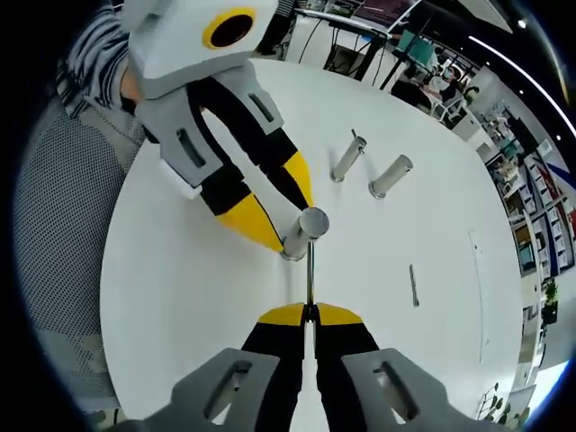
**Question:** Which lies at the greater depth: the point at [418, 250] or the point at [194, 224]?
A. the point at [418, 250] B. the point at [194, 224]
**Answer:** A.

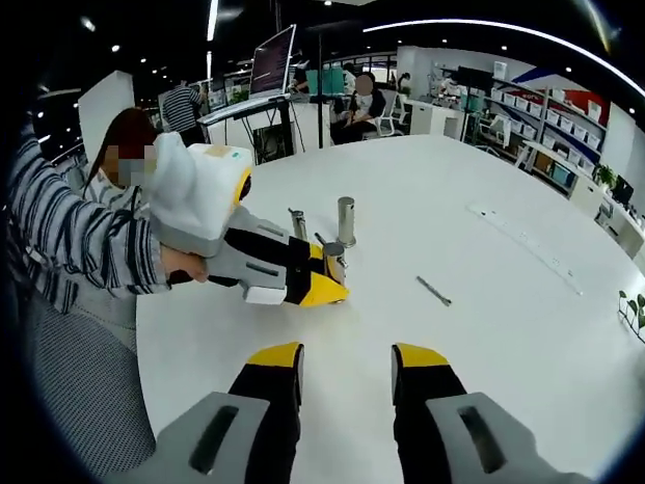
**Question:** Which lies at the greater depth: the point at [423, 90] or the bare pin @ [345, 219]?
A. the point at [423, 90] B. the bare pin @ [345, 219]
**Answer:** A.

